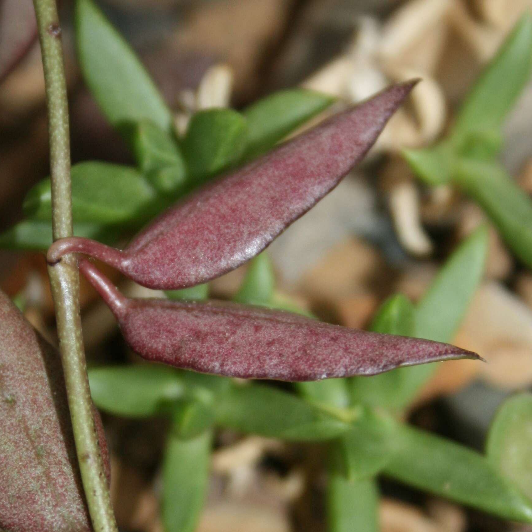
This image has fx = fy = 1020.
> Let me know the depth of the green leaf at column 445, row 306. Roughly is fine.
About 3 inches.
